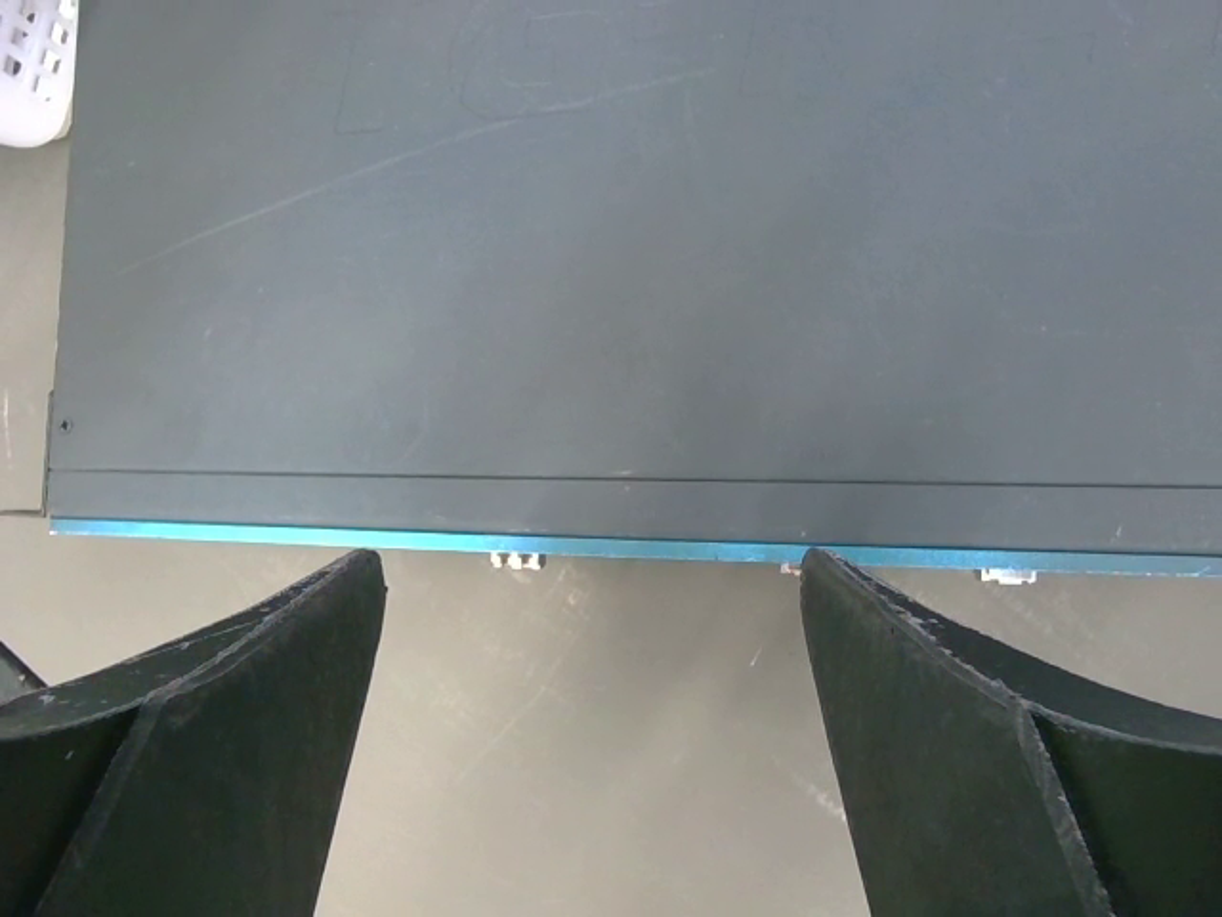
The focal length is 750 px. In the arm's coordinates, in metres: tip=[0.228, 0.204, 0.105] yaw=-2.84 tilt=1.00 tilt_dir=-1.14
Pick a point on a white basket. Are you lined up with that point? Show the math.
White basket: pixel (52, 48)
Going straight down, the gripper lands at: (633, 563)
Gap right in the picture ~ -0.216 m
Gap up in the picture ~ 0.184 m
Picture right, in the arm's axes = (cos(yaw), sin(yaw)) = (cos(-2.84), sin(-2.84)) = (-0.955, -0.297)
Picture up, in the arm's axes = (-sin(yaw), cos(yaw)) = (0.297, -0.955)
Move = gap right * picture right + gap up * picture up = -0.216 * (-0.955, -0.297) + 0.184 * (0.297, -0.955) = (0.261, -0.112) m
New position = tip + move = (0.228, 0.204) + (0.261, -0.112) = (0.489, 0.092) m
Length of the move = sqrt(0.261**2 + (-0.112)**2) = 0.284 m
Lined up (within 0.02 m)? 0.284 >= 0.02, so no
